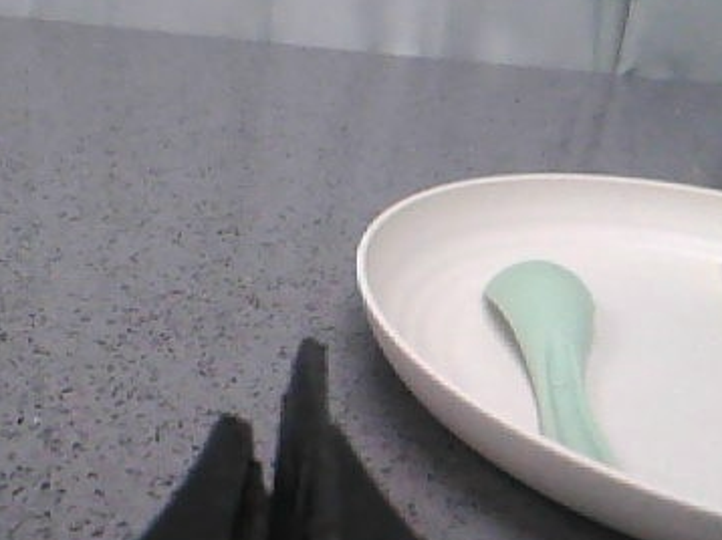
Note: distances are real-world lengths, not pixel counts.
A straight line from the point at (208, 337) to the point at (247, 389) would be 1.3 in long.
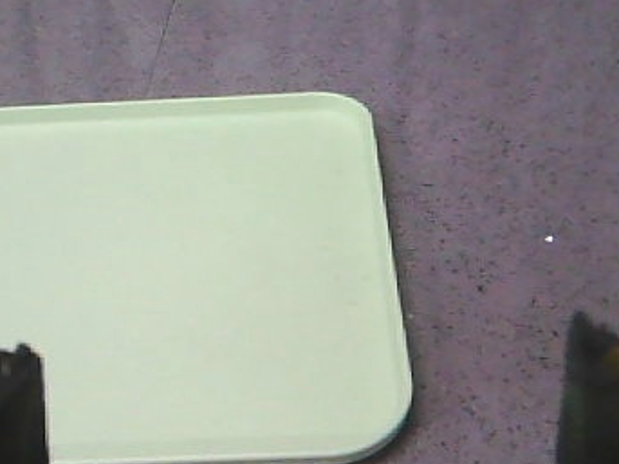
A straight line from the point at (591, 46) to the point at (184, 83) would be 10.8 in long.
